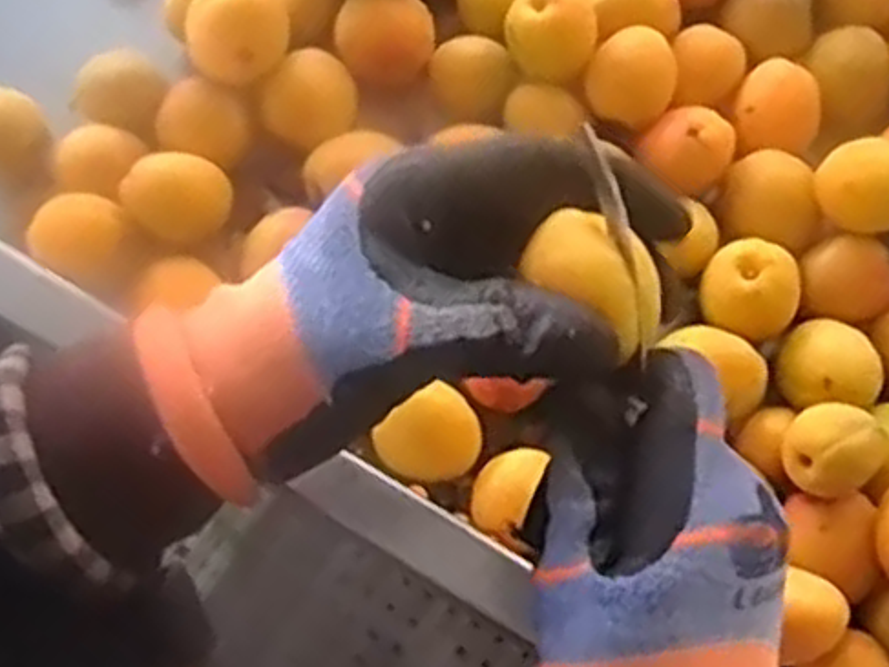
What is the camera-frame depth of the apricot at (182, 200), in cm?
49.0
